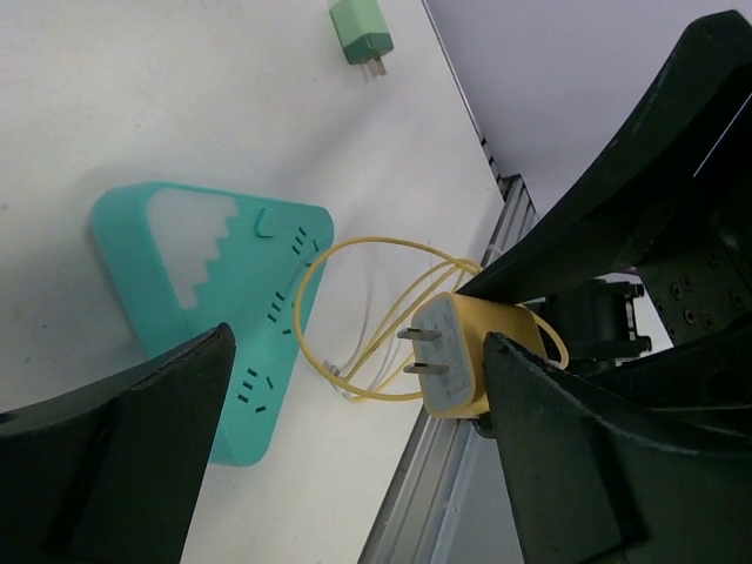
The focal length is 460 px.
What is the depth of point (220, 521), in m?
0.230
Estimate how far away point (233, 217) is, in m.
0.210
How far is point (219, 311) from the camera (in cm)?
20.0
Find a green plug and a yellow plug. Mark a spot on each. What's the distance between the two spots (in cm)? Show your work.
Green plug: at (358, 20), depth ~ 35.7 cm
Yellow plug: at (450, 326), depth ~ 15.8 cm
Difference across the image ~ 22.4 cm
Depth difference = 35.7 - 15.8 = 19.9 cm
Distance = sqrt(difference across the image**2 + depth difference**2) = sqrt(22.4**2 + 19.9**2) = 30.0 cm
